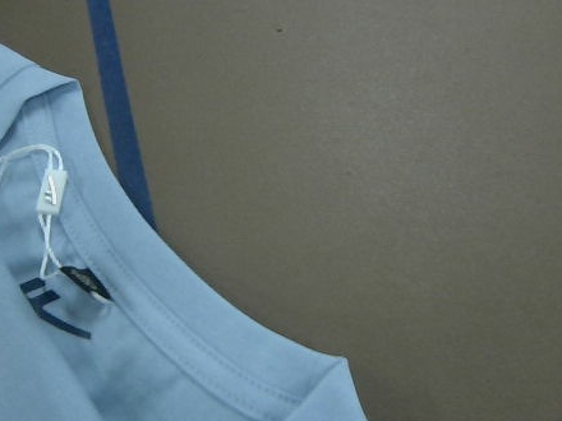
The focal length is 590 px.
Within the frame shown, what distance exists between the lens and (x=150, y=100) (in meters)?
0.246

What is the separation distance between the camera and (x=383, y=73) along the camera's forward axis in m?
0.242

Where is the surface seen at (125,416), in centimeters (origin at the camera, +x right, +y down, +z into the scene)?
(-4.9, 6.6, 19.4)

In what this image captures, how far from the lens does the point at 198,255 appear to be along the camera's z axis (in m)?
0.213

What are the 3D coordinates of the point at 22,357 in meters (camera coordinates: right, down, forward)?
(-0.082, 0.047, 0.194)

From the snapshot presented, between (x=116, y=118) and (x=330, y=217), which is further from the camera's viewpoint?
(x=116, y=118)

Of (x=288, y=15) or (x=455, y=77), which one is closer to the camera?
(x=455, y=77)

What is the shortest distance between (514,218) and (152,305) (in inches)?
5.13

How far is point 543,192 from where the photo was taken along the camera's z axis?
0.211m

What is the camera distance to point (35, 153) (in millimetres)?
237

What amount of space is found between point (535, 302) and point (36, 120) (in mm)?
202

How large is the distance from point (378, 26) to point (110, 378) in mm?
176

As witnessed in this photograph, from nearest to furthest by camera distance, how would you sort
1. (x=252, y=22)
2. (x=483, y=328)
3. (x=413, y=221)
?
(x=483, y=328) → (x=413, y=221) → (x=252, y=22)

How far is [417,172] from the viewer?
0.220 metres

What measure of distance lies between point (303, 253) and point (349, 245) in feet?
0.054

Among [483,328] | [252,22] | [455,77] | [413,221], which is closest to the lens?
[483,328]

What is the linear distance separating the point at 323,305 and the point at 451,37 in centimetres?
13.0

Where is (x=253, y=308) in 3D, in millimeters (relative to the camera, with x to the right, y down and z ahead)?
(-9, 33, 202)

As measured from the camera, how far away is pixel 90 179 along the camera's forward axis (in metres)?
0.229

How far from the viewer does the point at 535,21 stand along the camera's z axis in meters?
0.247

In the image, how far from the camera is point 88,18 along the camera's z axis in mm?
270

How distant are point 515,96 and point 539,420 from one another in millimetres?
123

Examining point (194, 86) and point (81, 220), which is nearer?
point (81, 220)
